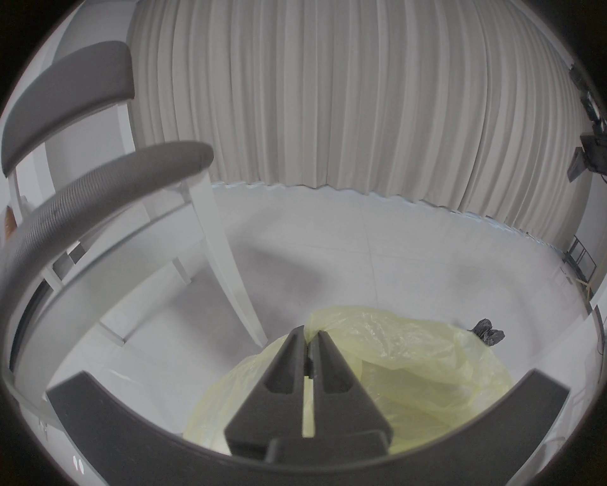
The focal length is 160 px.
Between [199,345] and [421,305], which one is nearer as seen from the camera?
[199,345]

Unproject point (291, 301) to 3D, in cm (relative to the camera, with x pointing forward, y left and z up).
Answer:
(48.4, 4.0, -17.5)

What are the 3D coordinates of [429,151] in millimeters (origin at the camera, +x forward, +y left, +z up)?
(880, -886, 652)

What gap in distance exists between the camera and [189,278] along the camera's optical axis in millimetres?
515

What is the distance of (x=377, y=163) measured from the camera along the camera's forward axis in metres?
1.050

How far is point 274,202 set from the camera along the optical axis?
1.046 meters

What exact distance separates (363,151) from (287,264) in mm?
957

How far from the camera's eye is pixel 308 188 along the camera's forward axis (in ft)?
4.140

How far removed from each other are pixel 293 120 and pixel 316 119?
0.168 m

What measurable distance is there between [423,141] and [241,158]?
140.0 centimetres

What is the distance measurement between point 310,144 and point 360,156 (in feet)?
1.212

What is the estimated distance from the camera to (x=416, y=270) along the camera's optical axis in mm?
587

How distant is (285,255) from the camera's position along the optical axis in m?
0.649

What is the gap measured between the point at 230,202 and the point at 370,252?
3.113ft

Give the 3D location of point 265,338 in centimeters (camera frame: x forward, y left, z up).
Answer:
(36.7, 9.6, -23.4)

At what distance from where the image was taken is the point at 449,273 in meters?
0.568

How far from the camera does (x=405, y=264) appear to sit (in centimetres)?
61.5

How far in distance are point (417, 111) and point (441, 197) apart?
2.241ft

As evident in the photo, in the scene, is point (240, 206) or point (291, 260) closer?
point (291, 260)

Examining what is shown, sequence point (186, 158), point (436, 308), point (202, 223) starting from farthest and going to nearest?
point (436, 308) > point (202, 223) > point (186, 158)

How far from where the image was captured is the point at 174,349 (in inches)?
12.88

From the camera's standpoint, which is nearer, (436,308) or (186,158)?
(186,158)

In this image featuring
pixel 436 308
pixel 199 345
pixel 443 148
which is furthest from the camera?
pixel 443 148
